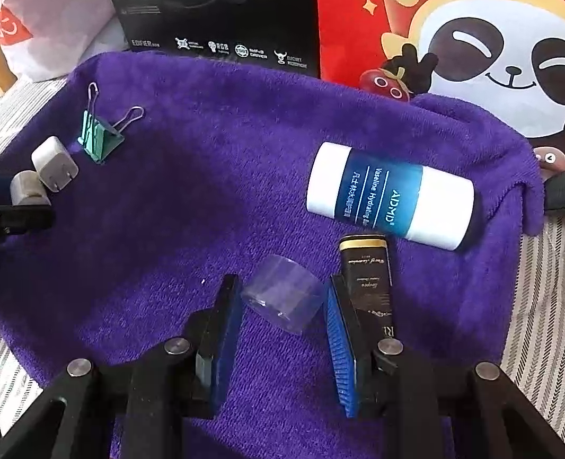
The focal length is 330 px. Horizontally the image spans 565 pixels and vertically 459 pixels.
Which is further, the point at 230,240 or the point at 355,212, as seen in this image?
the point at 230,240

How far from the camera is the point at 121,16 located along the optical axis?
23.6cm

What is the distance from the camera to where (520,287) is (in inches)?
5.56

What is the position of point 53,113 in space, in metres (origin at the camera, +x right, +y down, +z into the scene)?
(-0.188, -0.090, 0.205)

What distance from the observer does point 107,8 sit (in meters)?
0.24

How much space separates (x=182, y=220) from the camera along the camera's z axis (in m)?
0.17

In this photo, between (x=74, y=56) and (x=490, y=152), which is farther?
(x=74, y=56)

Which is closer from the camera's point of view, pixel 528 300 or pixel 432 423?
pixel 432 423

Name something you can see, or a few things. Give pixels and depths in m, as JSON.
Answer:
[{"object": "purple towel", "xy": [224, 181], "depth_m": 0.183}]

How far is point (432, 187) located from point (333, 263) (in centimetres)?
5.8

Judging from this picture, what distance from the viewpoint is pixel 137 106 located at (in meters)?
0.22

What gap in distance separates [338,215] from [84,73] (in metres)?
0.24

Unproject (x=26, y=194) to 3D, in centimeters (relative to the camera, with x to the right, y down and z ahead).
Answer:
(-16.9, -1.9, 16.6)

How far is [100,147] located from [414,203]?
199 millimetres

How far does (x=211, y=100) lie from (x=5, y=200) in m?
0.17

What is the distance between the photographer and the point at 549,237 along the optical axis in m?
0.15

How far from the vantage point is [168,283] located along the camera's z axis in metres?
0.16

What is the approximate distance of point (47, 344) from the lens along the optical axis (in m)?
0.14
